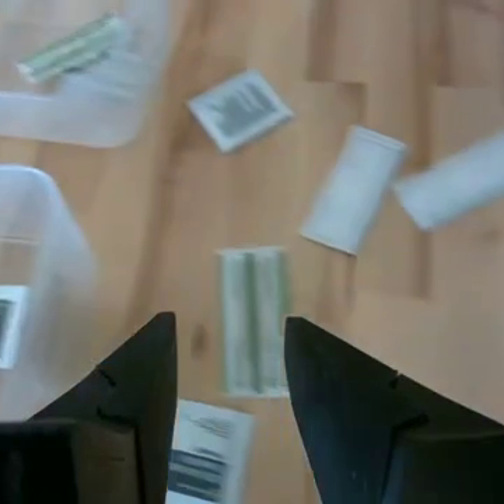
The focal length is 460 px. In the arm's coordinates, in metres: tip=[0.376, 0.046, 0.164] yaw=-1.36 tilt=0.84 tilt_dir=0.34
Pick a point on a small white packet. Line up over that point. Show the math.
Small white packet: pixel (496, 167)
Where the gripper would land: (255, 423)
Error right in the image: about 0.158 m
Error up in the image: about 0.145 m
Image right, in the arm's axes = (cos(yaw), sin(yaw)) = (cos(-1.36), sin(-1.36)) = (0.209, -0.978)
Image up, in the arm's axes = (-sin(yaw), cos(yaw)) = (0.978, 0.209)
Move = error right * image right + error up * image up = 0.158 * (0.209, -0.978) + 0.145 * (0.978, 0.209) = (0.175, -0.124) m
New position = tip + move = (0.376, 0.046) + (0.175, -0.124) = (0.551, -0.078) m
Distance to move = sqrt(0.175^2 + (-0.124)^2) = 0.214 m
Already lined up (within 0.02 m)? 0.214 >= 0.02, so no
